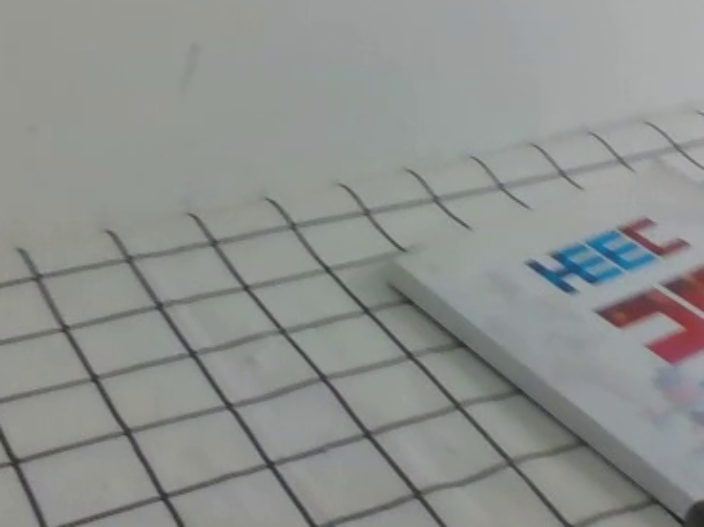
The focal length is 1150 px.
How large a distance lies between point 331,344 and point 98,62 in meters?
0.184

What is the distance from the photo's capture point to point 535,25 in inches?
28.08

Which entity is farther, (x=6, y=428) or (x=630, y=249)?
(x=630, y=249)

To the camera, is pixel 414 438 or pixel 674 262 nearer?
pixel 414 438

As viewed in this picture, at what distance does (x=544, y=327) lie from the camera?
582 millimetres

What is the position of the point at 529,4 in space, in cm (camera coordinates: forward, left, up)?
(70.1, -10.6, 15.5)

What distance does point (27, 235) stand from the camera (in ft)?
2.008

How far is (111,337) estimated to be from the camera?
1.843ft

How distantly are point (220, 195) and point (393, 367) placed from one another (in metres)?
0.165

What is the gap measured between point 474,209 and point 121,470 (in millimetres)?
299

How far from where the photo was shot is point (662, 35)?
778mm

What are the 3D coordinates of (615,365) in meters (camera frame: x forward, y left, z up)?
(0.561, -0.127, -0.050)

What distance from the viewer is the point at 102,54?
57.8cm

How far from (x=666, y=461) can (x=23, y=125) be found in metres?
0.347

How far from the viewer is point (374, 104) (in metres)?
0.682

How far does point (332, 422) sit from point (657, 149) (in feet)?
1.203

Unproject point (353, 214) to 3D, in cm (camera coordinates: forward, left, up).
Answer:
(68.1, -0.1, 2.9)

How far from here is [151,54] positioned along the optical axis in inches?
23.30

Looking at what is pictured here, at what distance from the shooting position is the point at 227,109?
0.633m

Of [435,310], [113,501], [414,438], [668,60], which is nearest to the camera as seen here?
[113,501]

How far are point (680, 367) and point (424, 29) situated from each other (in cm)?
24.4

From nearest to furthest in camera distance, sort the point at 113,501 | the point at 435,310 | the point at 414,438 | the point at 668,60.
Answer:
the point at 113,501
the point at 414,438
the point at 435,310
the point at 668,60

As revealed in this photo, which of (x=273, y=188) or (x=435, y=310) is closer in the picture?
(x=435, y=310)
